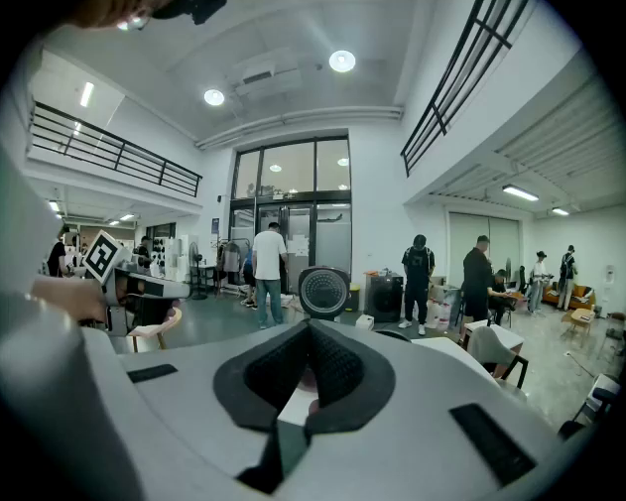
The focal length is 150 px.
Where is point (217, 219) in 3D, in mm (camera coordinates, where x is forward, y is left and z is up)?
(3751, 2690, 859)

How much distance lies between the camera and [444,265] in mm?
2826

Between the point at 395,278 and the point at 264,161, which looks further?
the point at 264,161

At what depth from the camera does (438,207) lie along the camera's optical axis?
2851mm

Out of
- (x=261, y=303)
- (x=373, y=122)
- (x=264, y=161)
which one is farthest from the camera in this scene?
(x=264, y=161)

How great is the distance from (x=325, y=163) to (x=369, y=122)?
1.695 meters

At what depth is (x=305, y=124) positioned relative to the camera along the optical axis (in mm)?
3340

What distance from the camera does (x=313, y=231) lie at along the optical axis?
365.6cm

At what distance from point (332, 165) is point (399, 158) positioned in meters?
1.685

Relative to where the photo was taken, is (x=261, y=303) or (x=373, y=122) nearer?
(x=261, y=303)

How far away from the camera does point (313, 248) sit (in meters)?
3.659

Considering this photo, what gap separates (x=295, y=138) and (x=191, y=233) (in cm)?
426.7

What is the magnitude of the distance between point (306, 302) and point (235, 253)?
11.424ft

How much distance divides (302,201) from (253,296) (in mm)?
2562

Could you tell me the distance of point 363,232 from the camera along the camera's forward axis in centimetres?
325.2

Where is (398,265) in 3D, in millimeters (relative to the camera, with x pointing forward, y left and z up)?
(3039, -1872, -334)

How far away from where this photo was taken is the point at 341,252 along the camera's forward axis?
3563 millimetres

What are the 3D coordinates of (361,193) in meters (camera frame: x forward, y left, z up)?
(3.243, -1.127, 1.302)

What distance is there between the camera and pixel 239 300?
329.8 cm

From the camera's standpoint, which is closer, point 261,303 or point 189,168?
point 261,303

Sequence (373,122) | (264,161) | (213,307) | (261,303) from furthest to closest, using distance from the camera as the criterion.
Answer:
(264,161)
(373,122)
(213,307)
(261,303)

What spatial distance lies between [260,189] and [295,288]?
287.1 centimetres

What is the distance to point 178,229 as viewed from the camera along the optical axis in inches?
159.30
